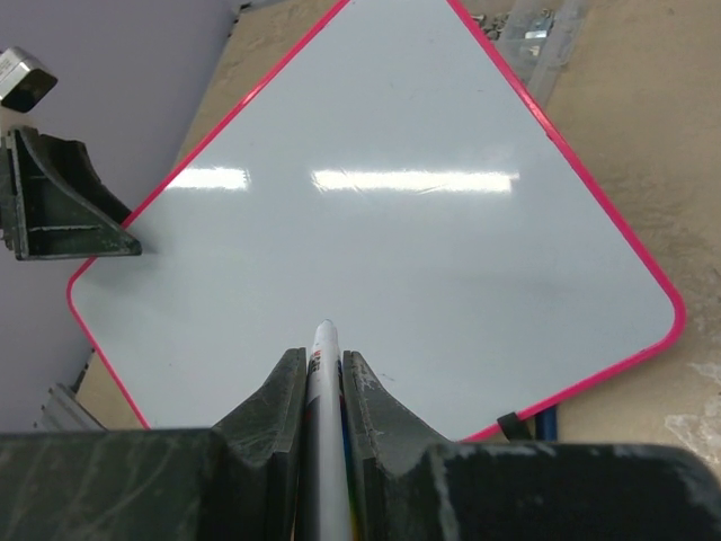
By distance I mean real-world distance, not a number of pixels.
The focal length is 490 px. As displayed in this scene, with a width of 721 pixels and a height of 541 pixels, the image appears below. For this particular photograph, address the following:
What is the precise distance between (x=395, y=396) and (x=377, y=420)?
268 millimetres

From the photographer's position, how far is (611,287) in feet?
0.994

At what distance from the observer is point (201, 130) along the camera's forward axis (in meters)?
0.789

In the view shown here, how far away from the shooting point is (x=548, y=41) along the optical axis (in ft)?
1.437

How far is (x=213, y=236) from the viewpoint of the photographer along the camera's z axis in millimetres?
379

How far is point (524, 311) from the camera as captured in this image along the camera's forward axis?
12.52 inches

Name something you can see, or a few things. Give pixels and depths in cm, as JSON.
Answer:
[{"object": "marker", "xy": [325, 351], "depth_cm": 13.5}]

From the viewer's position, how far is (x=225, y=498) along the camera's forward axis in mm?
43

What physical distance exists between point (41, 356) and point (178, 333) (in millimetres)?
507

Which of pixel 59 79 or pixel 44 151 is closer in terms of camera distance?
pixel 44 151

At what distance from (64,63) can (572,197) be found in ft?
2.474

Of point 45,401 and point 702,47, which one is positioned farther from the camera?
point 45,401

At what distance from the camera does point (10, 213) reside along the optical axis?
347 mm

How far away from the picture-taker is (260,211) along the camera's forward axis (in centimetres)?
36.1

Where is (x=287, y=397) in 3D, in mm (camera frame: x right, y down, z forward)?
(-15, 26, 100)

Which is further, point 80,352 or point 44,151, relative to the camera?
point 80,352

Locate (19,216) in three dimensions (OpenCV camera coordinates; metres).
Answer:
(-0.255, -0.040, 0.349)

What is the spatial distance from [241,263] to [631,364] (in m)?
0.273
